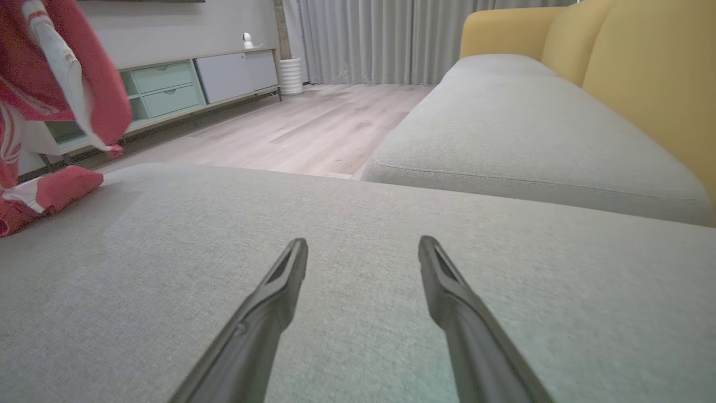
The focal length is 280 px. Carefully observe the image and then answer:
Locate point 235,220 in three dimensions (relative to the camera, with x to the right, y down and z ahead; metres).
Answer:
(-0.123, -0.003, 0.274)

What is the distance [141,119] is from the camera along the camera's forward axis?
1.74 m

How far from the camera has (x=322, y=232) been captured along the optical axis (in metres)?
0.25

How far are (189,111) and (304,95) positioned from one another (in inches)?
53.98

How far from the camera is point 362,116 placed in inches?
83.28

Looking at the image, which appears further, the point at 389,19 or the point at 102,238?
the point at 389,19

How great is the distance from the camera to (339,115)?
218.9cm

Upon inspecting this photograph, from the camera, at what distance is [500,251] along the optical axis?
0.702 ft

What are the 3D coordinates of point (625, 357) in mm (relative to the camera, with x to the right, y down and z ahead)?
(141, 71, 139)

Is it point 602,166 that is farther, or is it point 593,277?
point 602,166

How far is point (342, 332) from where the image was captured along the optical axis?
0.16 meters

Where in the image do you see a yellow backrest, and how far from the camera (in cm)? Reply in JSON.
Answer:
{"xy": [643, 72], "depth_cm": 65.0}

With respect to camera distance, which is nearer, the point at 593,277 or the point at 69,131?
the point at 593,277

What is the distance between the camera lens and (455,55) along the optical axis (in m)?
2.98

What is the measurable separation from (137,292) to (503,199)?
357 mm

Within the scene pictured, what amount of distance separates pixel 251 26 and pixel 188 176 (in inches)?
121.86

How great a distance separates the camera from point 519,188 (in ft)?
1.38

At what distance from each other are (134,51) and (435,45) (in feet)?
9.13
